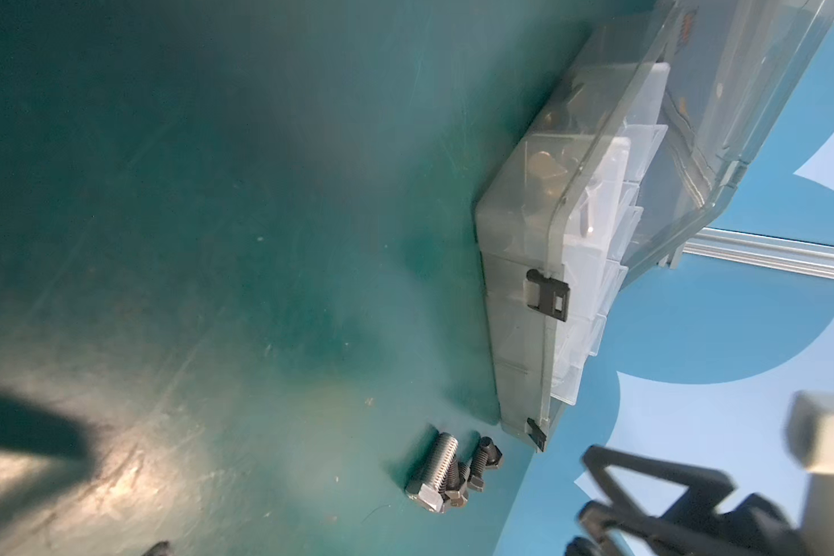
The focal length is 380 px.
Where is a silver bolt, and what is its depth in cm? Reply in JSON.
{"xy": [425, 485], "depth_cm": 25.5}
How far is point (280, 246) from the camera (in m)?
0.119
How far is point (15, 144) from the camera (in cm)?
6.8
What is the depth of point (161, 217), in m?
0.091
